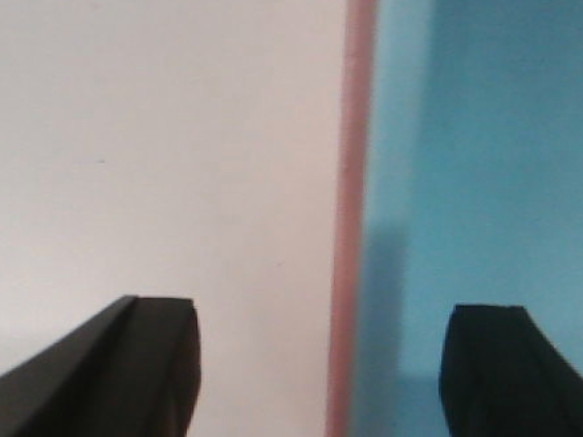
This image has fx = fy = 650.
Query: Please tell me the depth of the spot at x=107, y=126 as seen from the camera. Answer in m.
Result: 0.217 meters
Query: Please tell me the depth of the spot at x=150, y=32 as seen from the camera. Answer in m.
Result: 0.206 meters
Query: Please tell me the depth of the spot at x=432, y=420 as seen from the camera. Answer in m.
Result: 0.237 meters
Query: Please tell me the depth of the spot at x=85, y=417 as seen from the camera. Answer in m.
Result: 0.085 meters
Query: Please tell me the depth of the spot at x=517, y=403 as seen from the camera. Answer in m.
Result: 0.088 meters
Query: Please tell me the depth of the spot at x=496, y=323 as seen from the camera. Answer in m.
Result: 0.107 meters
